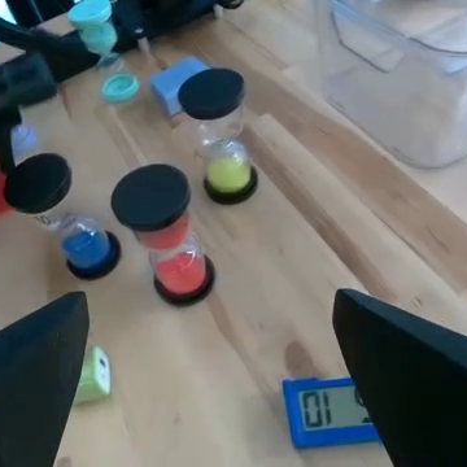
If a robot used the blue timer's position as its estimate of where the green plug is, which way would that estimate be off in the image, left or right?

right

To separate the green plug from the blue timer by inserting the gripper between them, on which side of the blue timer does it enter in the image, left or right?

left

